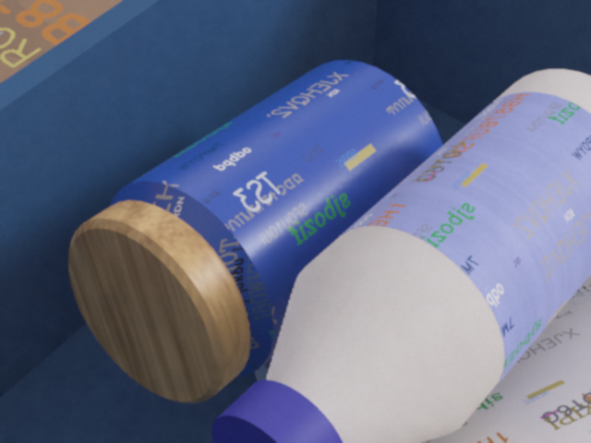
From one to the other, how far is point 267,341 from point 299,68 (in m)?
0.162

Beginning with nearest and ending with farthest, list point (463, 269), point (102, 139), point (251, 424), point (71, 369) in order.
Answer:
1. point (251, 424)
2. point (463, 269)
3. point (102, 139)
4. point (71, 369)

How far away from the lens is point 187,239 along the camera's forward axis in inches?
11.32

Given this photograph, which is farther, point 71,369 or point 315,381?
point 71,369

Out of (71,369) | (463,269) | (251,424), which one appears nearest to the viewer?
(251,424)

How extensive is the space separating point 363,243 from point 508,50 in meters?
0.196

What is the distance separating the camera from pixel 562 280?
0.899 feet

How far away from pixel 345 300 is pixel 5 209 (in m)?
0.133

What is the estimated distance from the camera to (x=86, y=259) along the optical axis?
308mm

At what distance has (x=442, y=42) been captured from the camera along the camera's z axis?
0.447m

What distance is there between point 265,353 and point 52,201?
0.092 m

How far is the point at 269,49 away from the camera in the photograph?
40.7 centimetres

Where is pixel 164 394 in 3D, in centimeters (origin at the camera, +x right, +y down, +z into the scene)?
(-3.9, 5.2, 31.7)

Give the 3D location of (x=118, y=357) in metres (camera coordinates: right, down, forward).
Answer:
(-0.054, 0.041, 0.324)

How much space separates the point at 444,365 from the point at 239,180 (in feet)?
0.294

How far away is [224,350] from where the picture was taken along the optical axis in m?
0.289

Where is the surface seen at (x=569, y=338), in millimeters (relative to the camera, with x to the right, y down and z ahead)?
(76, 33, 296)

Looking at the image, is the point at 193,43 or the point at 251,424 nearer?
the point at 251,424

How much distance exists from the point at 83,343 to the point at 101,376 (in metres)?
0.016

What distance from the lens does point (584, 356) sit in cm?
28.7

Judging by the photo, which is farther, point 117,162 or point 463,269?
point 117,162

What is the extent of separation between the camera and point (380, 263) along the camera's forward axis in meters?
0.250

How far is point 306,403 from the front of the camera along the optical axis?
235 mm
